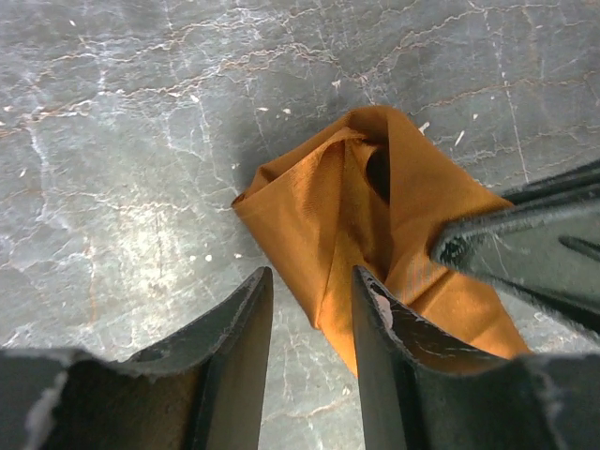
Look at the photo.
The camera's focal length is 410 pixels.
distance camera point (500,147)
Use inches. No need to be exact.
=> 8 in.
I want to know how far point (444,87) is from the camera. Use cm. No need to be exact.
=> 19 cm.
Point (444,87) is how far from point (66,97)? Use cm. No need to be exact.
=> 17 cm.
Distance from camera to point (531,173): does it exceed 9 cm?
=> Yes.
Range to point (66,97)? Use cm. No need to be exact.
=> 17 cm.
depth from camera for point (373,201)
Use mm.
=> 173 mm.
